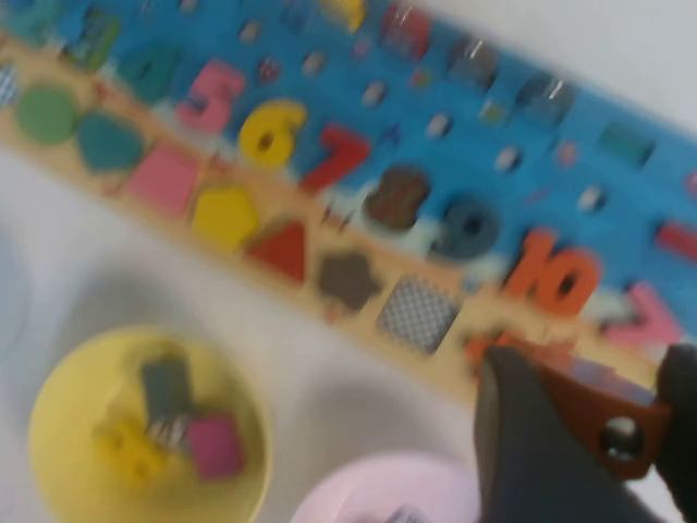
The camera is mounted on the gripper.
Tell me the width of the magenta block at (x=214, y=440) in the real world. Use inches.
Around 1.1 inches

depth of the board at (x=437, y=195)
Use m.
Around 0.341 meters

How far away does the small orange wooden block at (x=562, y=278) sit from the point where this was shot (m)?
Around 0.327 meters

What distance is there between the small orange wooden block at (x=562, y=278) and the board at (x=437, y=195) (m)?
Around 0.075 meters

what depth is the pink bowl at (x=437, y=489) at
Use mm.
Around 337 millimeters

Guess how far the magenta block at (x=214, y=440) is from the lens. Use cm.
Around 34.8 centimeters

